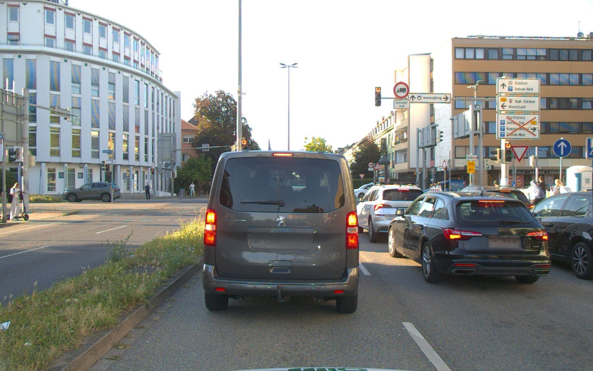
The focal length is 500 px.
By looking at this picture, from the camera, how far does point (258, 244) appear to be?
554 cm

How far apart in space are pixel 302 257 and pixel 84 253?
7.70m

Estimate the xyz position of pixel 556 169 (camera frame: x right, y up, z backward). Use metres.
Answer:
(31.23, 1.50, -61.18)

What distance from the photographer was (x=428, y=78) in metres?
67.3

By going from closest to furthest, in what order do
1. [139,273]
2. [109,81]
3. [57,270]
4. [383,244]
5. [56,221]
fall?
1. [139,273]
2. [57,270]
3. [383,244]
4. [56,221]
5. [109,81]

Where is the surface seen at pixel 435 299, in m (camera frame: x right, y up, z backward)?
(1.90, -1.58, -7.04)

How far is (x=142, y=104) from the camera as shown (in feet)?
226

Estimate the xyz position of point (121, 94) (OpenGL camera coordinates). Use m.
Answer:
(-23.26, 10.87, -64.57)

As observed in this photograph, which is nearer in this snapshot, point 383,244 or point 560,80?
point 383,244

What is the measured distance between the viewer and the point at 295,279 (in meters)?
5.47

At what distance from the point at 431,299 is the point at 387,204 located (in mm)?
6094

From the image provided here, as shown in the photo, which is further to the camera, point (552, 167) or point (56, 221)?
point (552, 167)

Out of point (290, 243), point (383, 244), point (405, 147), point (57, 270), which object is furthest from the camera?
point (405, 147)

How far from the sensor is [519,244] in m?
7.28

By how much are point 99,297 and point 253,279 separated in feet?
5.85

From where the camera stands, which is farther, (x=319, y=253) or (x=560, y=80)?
(x=560, y=80)

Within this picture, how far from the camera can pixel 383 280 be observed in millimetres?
8165

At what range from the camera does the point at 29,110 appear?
1055 inches

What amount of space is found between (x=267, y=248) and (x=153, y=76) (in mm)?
77714

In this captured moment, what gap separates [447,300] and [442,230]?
3.55 feet

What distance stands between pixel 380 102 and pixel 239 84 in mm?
6295

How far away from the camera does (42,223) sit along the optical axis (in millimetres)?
21002

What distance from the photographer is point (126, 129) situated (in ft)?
215
